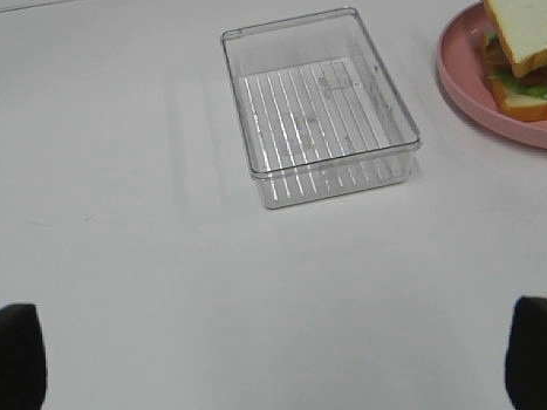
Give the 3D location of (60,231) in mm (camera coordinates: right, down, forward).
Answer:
(-172, 21, 470)

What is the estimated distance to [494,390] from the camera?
1.187 feet

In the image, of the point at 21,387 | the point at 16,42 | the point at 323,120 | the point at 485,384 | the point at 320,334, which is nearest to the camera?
the point at 21,387

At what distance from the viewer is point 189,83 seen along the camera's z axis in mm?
574

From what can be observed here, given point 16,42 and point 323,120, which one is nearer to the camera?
point 323,120

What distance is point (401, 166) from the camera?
46.1 centimetres

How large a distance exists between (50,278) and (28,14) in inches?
15.11

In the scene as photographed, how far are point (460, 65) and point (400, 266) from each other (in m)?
0.234

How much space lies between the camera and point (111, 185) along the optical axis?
19.54 inches

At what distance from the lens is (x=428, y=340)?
1.265 ft

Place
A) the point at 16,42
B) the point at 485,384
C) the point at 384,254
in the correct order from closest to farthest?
the point at 485,384
the point at 384,254
the point at 16,42

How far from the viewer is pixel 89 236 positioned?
465 millimetres

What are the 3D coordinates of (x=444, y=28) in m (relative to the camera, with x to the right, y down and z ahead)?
(0.161, -0.166, 0.542)

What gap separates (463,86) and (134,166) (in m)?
0.307

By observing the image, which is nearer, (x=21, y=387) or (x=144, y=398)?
(x=21, y=387)

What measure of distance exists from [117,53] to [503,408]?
0.492 m

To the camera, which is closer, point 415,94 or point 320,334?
point 320,334

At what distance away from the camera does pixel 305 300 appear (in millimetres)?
412

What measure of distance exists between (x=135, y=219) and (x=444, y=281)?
24.5cm

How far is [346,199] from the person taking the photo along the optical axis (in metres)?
0.466

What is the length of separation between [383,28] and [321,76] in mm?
100

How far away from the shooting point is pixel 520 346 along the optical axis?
117 millimetres

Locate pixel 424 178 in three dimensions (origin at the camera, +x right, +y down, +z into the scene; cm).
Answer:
(12.4, -2.2, 47.3)
